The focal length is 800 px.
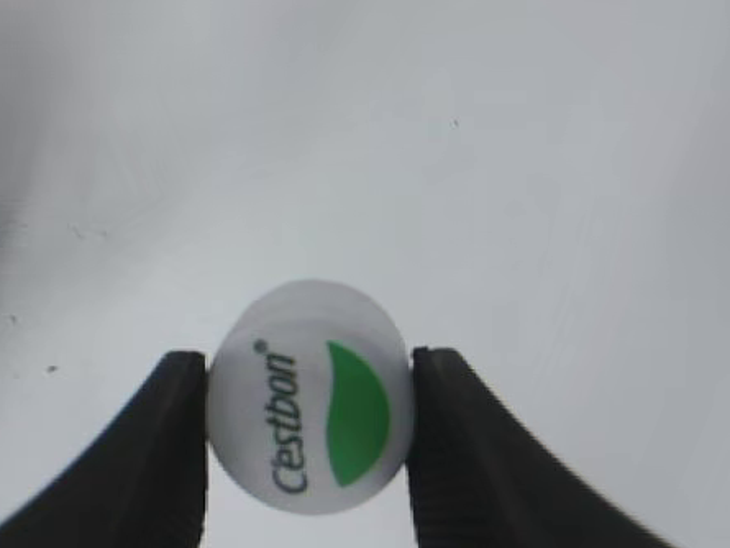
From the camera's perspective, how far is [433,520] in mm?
104

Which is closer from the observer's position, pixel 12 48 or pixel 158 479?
pixel 158 479

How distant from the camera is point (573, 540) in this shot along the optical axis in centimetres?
7.4

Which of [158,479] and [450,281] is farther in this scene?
[450,281]

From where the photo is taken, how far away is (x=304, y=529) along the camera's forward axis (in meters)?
0.345

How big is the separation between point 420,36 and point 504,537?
268mm

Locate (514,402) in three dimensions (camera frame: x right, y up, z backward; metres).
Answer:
(0.062, -0.054, -0.345)

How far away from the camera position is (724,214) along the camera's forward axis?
0.340m

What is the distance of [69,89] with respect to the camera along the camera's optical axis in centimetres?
30.5

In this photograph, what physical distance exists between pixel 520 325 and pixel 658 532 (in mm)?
112

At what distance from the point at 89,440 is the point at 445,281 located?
16.0cm

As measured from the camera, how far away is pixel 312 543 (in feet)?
1.137

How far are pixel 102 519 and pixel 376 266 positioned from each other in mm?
256

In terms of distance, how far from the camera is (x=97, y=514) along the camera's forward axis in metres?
0.077

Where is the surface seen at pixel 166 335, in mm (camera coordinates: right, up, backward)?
(-81, -25, -324)

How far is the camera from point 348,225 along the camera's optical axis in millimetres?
325

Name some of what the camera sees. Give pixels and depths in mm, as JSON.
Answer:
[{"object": "cap", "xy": [309, 396], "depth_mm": 110}]

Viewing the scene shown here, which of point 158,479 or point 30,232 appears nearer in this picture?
point 158,479
